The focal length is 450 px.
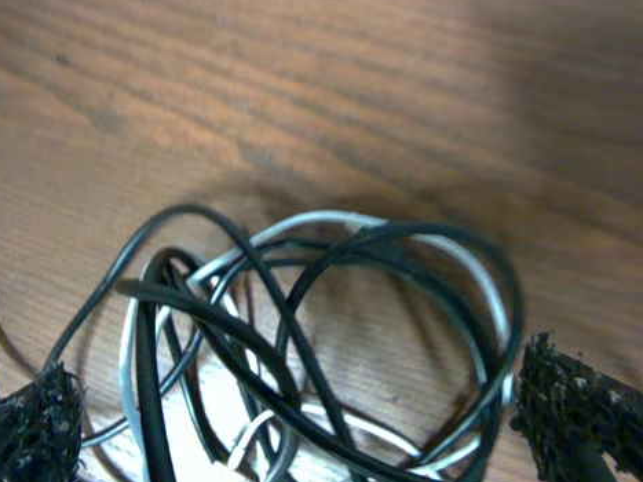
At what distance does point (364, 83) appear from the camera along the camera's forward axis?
20.7 cm

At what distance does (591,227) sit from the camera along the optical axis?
19.0 cm

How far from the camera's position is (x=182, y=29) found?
219mm

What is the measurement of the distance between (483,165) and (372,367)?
0.323ft

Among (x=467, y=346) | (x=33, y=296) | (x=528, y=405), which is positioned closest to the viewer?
(x=528, y=405)

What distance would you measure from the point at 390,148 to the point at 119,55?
14.6 centimetres

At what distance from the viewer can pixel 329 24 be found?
0.212 metres

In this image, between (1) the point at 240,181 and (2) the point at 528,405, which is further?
(1) the point at 240,181

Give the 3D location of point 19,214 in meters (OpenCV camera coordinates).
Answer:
(-0.153, -0.014, 0.215)

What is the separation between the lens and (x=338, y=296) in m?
0.196

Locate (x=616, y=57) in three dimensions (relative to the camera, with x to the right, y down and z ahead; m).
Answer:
(0.125, -0.078, 0.198)

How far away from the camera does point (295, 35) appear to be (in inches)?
8.39

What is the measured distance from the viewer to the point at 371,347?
19.2 centimetres

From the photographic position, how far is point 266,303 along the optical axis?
0.198 meters

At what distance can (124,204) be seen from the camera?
0.690 feet

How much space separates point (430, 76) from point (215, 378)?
16.6cm

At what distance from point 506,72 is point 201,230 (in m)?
0.153

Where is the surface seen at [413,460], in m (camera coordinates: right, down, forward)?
(0.037, 0.089, 0.184)

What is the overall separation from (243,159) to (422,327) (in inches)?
4.32

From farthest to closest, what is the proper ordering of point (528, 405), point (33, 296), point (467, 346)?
point (33, 296) → point (467, 346) → point (528, 405)

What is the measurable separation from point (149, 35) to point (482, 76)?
0.163 metres

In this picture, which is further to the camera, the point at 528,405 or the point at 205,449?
the point at 205,449

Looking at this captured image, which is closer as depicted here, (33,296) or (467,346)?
(467,346)
